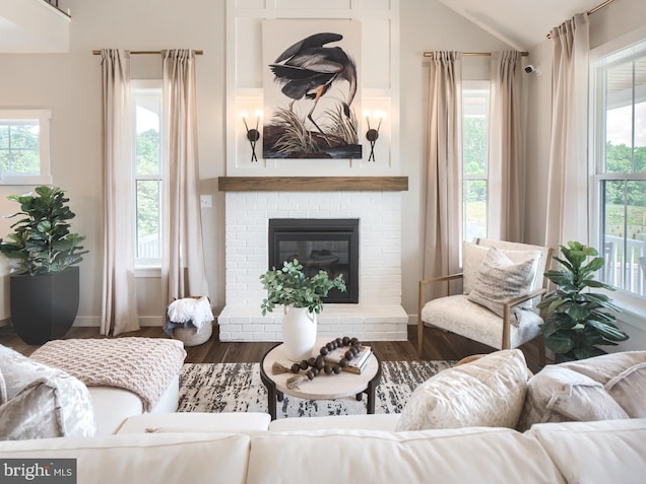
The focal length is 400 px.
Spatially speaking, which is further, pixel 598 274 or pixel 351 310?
pixel 351 310

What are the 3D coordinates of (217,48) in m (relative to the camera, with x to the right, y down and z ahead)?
(-0.97, -1.79, 3.71)

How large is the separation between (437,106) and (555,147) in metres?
1.10

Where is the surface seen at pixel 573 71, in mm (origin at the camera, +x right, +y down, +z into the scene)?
(1794, -1223, 2873)

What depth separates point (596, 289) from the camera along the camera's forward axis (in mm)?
2904

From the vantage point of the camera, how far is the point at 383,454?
750 millimetres

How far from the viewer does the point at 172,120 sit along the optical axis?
365cm

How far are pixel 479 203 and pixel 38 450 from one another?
12.7 feet

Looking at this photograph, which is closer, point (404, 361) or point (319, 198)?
point (404, 361)

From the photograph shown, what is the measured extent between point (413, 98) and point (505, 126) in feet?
2.85

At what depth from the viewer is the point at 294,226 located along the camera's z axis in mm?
3705

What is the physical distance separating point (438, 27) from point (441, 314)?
8.68 feet

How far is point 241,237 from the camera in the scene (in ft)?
12.1

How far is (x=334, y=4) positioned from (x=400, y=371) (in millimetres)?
3216

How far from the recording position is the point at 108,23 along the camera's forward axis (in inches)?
146

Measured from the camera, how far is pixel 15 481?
29.3 inches

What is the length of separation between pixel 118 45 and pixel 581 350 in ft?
14.7

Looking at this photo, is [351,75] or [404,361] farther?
[351,75]

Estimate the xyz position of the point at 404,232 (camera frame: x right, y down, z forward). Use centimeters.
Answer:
(79, -9, 388)

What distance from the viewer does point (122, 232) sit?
3.69 metres

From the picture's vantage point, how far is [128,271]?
12.3 feet
